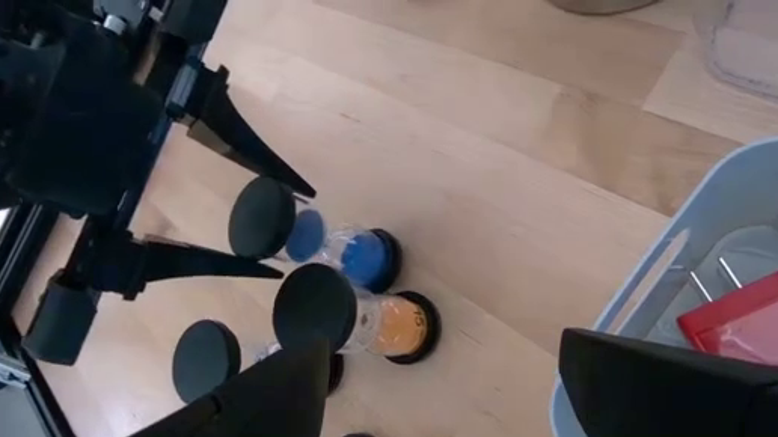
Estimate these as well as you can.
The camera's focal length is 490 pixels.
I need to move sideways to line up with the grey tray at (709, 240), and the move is 12.9 centimeters to the right.
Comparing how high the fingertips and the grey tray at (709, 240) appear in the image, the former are lower.
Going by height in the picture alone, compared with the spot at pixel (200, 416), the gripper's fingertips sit higher.
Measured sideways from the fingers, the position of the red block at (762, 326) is 13.4 centimeters to the right.
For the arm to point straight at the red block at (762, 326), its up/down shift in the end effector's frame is 3.5 centimeters down.
